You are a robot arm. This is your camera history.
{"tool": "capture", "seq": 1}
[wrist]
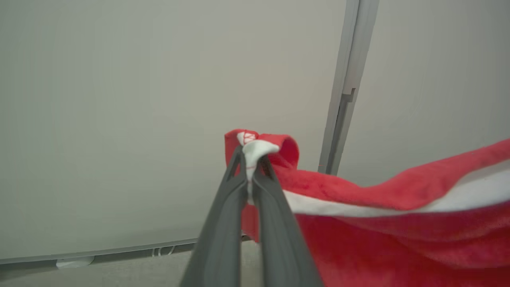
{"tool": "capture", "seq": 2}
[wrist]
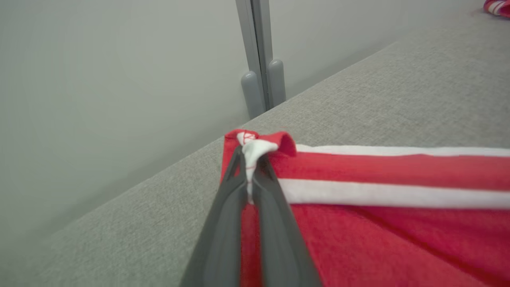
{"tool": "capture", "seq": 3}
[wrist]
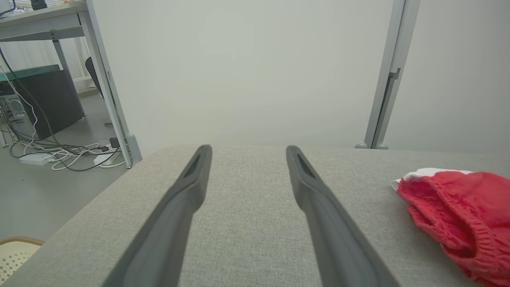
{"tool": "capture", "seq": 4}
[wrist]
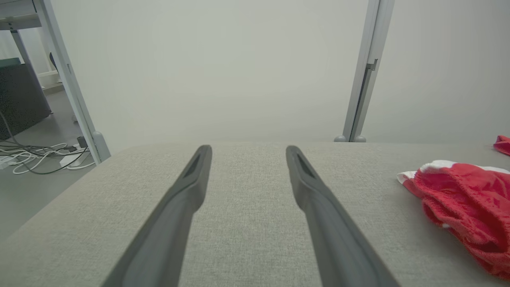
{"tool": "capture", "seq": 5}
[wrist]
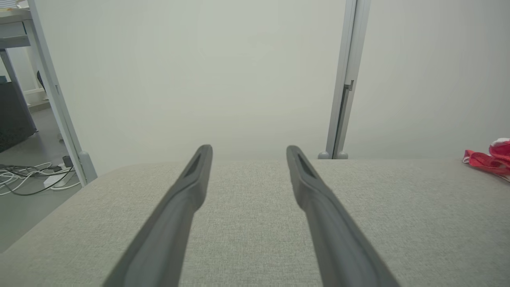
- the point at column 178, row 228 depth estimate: 0.063 m
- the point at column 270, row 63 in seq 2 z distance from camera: 0.428 m
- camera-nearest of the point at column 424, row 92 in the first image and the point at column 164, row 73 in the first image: the point at column 164, row 73 in the first image
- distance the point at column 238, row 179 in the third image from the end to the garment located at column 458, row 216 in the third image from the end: 0.275 m
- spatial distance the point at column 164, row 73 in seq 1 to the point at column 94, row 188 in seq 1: 0.352 m
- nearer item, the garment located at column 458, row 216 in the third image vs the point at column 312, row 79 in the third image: the garment located at column 458, row 216 in the third image
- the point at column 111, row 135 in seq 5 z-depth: 0.750 m
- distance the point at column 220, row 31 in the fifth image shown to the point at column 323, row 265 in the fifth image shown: 0.656 m
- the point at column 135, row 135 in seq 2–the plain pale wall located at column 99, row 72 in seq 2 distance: 0.133 m
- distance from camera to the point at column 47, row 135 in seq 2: 0.309 m
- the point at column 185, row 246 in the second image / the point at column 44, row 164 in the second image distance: 0.409 m
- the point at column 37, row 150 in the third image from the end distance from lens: 1.277 m
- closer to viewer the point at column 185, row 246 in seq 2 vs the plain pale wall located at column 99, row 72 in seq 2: the point at column 185, row 246 in seq 2
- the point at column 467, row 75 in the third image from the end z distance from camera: 0.560 m
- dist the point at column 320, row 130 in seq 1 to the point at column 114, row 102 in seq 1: 0.456 m
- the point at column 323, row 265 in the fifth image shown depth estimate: 0.061 m
